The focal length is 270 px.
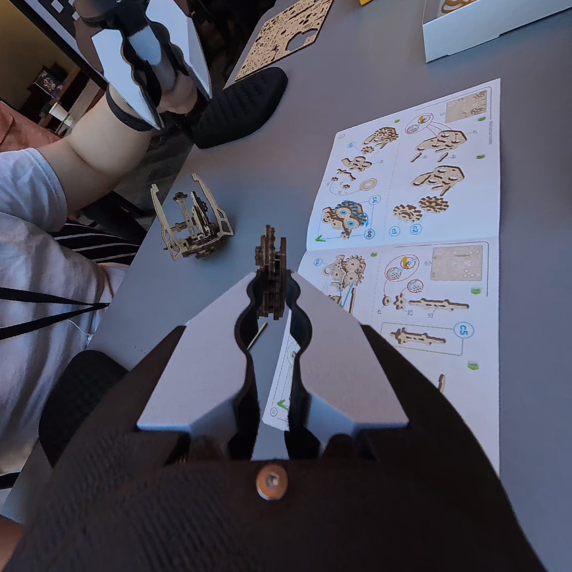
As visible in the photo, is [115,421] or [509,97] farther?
[509,97]

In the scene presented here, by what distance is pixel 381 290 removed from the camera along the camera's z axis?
0.20m

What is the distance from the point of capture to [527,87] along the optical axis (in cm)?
21.6

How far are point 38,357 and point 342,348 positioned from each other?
1.527 ft

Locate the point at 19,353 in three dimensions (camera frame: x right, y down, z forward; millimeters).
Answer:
(-359, 91, 345)

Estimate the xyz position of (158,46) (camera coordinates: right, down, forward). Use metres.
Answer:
(-0.117, -0.219, 0.250)

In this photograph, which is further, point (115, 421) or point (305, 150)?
point (305, 150)

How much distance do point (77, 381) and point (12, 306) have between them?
0.476 feet

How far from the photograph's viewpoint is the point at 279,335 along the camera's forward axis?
232mm

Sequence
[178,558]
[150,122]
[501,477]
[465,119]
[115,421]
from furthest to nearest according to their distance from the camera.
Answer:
[465,119]
[150,122]
[501,477]
[115,421]
[178,558]

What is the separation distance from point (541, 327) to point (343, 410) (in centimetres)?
14.9

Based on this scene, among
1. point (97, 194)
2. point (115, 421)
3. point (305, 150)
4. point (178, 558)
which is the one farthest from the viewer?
point (97, 194)

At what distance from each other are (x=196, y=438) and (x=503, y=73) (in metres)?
0.33

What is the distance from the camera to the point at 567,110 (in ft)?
0.63

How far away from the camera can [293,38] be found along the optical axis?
0.48 m

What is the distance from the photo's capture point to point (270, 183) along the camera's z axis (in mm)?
334

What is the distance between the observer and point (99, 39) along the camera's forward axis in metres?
0.22

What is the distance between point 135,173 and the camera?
2901mm

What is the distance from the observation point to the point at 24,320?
1.177 ft

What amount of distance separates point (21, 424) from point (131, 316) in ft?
0.65

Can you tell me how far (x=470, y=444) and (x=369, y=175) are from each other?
23.7 centimetres

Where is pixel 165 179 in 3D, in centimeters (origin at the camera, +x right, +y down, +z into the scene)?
(-108.6, -94.9, 241.0)

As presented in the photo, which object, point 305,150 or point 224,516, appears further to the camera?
point 305,150
